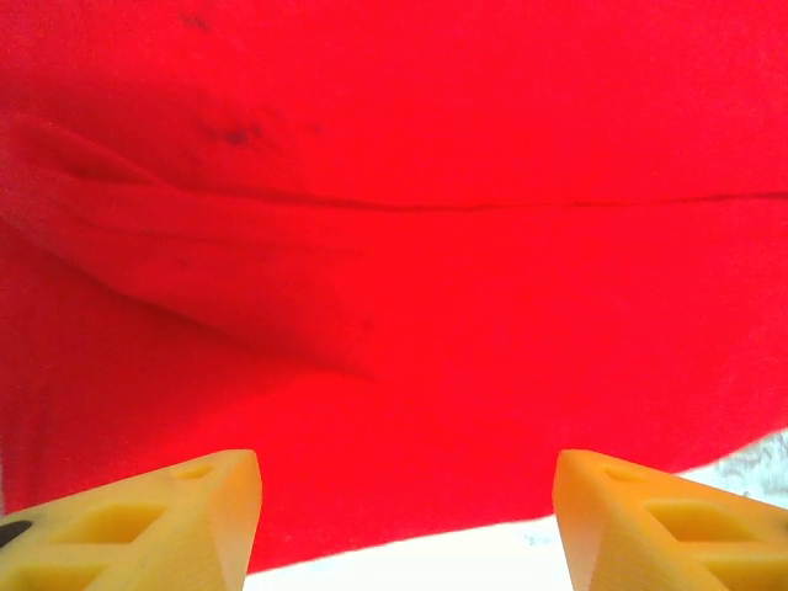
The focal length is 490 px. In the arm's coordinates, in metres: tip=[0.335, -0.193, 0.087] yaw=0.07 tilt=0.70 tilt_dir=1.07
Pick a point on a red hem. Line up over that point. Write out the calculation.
Red hem: at (406, 369)
Spot straight below the gripper: (317, 430)
Error right in the picture ≈ 0.031 m
Error up in the picture ≈ 0.019 m
Picture right, in the arm's axes = (cos(yaw), sin(yaw)) = (cos(0.07), sin(0.07)) = (0.998, 0.070)
Picture up, in the arm's axes = (-sin(yaw), cos(yaw)) = (-0.070, 0.998)
Move = error right × picture right + error up × picture up = 0.031 × (0.998, 0.070) + 0.019 × (-0.070, 0.998) = (0.030, 0.021) m
New position = tip + move = (0.335, -0.193) + (0.030, 0.021) = (0.365, -0.172) m
Length of the move = √(0.030² + 0.021²) = 0.037 m
Lined up already (within 0.02 m)? 0.037 ≥ 0.02, so no
